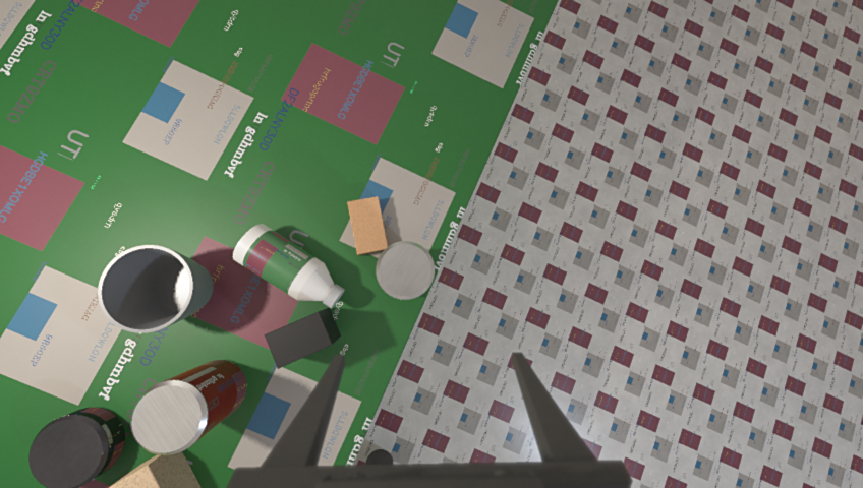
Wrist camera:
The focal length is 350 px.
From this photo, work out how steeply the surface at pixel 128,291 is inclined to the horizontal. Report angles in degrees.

79

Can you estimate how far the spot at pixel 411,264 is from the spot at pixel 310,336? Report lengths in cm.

15

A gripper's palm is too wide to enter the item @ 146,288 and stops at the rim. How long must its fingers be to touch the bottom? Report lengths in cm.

7

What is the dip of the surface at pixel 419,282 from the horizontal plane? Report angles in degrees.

1

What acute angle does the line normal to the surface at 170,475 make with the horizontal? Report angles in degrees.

0

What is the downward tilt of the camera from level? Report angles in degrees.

81

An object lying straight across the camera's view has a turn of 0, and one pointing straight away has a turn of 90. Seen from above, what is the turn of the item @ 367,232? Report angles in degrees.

78

